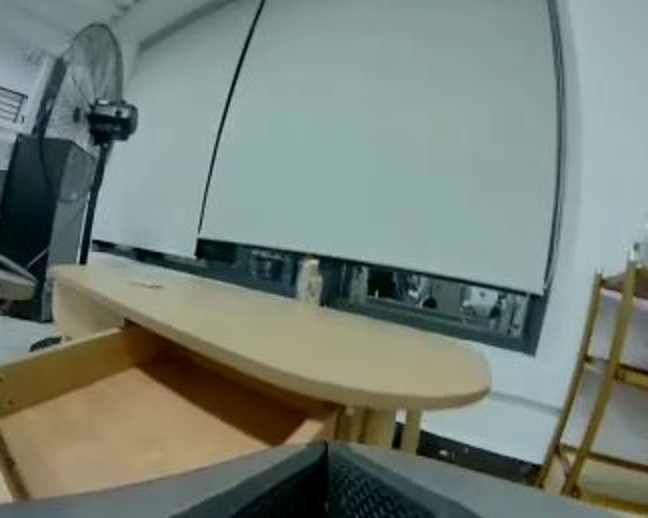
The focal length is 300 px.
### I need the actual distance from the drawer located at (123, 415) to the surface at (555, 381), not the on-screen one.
About 40.1 in apart.

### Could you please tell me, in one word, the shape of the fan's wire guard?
Round

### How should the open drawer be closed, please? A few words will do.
Push its front in gently

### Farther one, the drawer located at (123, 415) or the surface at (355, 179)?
The surface at (355, 179) is further.

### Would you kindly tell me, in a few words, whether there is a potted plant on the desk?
No, there isn't

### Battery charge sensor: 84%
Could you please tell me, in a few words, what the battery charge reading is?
84%

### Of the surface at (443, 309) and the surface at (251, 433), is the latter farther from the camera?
No

